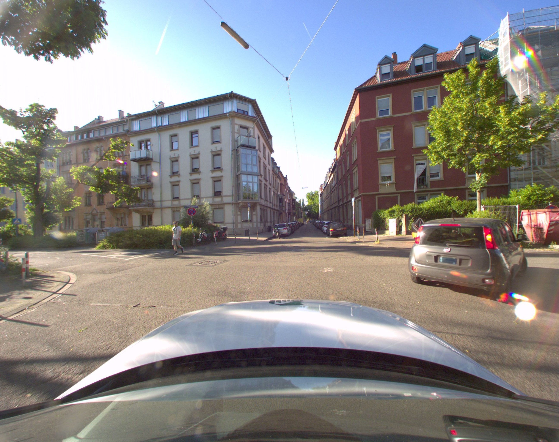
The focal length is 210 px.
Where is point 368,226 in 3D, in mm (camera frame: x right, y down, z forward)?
(8429, 607, 20767)

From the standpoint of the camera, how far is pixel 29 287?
19.4 feet

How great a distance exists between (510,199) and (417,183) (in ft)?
20.7

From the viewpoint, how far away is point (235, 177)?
2532 cm

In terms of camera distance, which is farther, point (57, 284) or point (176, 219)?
point (176, 219)

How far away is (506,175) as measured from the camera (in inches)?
709

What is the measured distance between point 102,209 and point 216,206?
777 inches

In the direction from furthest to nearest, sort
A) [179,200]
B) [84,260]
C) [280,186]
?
1. [280,186]
2. [179,200]
3. [84,260]

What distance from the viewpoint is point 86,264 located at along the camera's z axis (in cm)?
963

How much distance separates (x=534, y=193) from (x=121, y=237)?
30033mm

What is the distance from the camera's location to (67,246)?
1788 centimetres

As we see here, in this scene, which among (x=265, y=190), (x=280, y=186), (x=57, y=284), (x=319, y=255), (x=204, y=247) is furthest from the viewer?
(x=280, y=186)

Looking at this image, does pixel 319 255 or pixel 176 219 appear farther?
pixel 176 219

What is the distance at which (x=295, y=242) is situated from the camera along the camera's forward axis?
16059 mm

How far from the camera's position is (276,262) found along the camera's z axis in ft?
25.7

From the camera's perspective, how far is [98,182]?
21954 millimetres

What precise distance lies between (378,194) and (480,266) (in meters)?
18.4

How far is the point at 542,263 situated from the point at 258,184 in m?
22.7

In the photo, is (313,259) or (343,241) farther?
(343,241)

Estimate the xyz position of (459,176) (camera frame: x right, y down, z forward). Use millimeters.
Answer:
(15981, -3914, 18961)

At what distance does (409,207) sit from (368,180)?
18.8ft

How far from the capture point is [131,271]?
7.65m

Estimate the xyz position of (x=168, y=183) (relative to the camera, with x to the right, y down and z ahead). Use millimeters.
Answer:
(-15437, -4726, 28034)
